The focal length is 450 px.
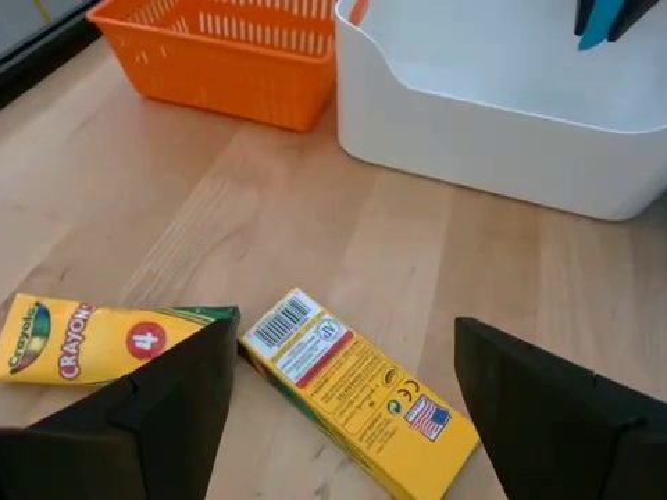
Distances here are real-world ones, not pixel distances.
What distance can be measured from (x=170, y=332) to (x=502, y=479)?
12.8cm

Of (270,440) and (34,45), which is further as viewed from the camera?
(34,45)

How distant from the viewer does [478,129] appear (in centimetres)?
23.3

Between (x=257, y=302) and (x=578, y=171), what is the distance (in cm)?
17.5

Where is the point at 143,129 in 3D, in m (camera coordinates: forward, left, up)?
(0.280, 0.122, 0.077)

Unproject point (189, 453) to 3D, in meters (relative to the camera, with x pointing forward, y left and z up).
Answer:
(0.074, 0.025, -0.035)

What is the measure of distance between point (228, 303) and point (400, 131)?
0.13m

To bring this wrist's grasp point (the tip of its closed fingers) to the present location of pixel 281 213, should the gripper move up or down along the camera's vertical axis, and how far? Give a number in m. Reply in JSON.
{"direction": "up", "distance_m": 0.040}

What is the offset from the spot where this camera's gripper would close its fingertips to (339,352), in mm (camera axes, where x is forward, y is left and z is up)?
(74, 0, -21)

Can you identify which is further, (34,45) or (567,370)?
(34,45)

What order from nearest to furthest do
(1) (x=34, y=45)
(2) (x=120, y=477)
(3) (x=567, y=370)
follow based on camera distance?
1. (2) (x=120, y=477)
2. (3) (x=567, y=370)
3. (1) (x=34, y=45)

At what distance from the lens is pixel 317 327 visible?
190mm

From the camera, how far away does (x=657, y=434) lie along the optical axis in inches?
2.30

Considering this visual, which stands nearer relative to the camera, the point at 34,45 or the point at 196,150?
the point at 196,150

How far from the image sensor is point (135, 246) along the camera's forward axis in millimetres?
222

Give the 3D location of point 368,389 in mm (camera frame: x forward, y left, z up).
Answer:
(175, -13, -54)

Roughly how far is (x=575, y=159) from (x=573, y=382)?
191mm

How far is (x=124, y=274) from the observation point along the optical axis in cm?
21.0

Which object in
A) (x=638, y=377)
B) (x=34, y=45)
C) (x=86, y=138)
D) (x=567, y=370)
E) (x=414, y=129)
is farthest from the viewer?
(x=34, y=45)

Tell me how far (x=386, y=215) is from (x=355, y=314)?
0.217ft

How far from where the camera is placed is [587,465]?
6.6 centimetres

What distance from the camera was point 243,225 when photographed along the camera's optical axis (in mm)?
236

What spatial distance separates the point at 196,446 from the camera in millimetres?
77

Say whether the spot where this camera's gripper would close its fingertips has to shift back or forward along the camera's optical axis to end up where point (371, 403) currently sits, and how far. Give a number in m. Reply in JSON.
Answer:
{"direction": "forward", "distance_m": 0.061}

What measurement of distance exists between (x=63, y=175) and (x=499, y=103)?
28.7cm

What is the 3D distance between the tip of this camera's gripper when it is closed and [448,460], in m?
0.08

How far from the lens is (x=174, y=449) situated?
68mm
